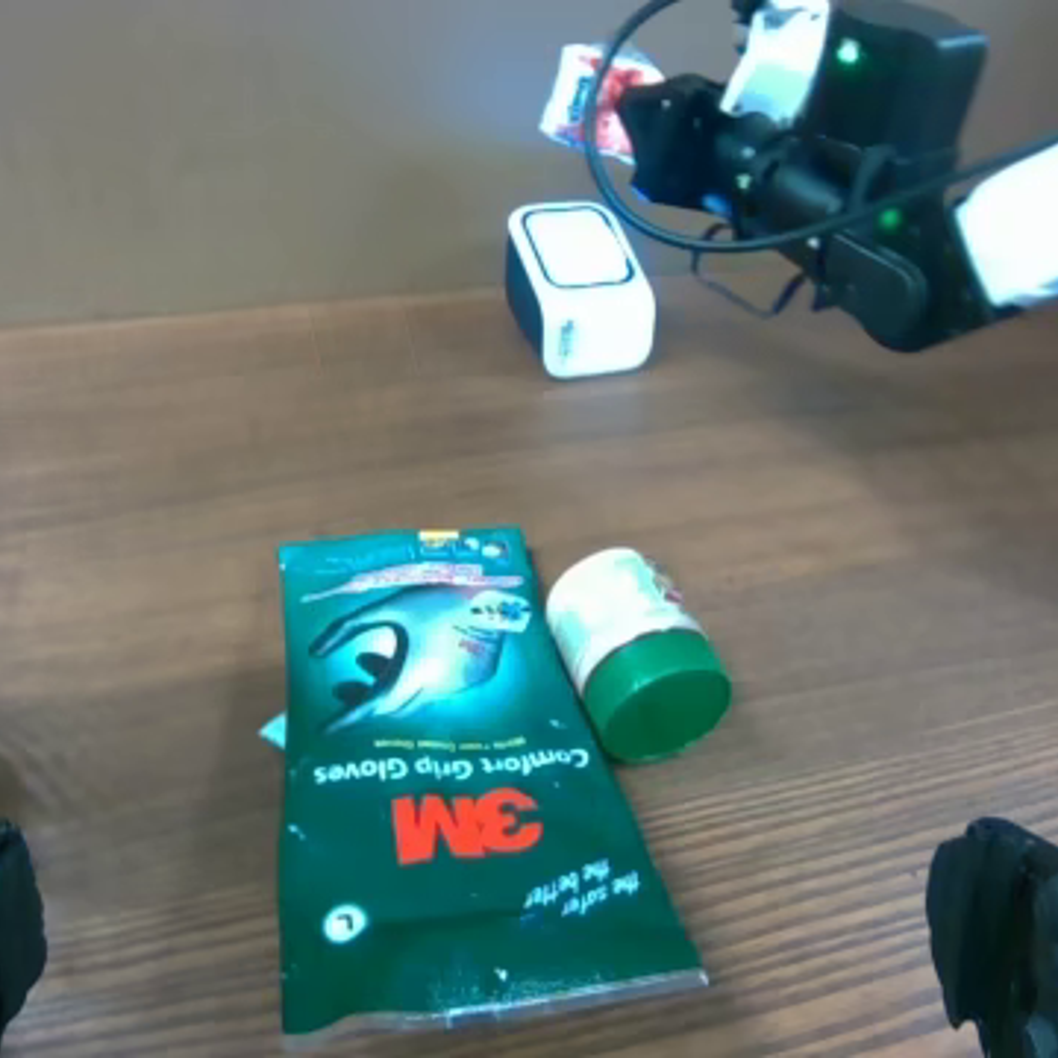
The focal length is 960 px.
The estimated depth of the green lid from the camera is 0.421 m.
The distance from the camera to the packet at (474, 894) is 0.340 m.
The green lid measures 0.061 m across.
